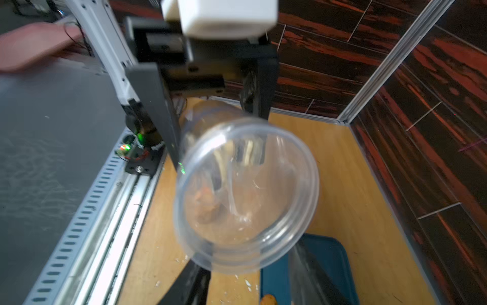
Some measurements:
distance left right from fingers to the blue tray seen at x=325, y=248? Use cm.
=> right: 19.4
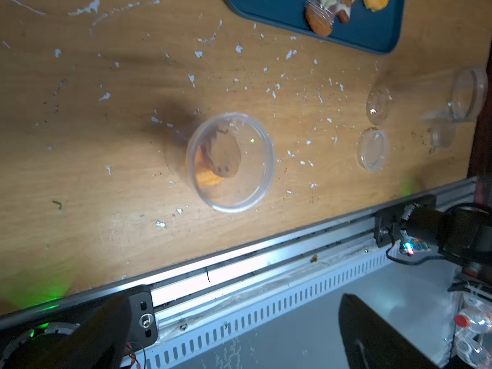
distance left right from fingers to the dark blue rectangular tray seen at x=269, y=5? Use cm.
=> right: 4.6
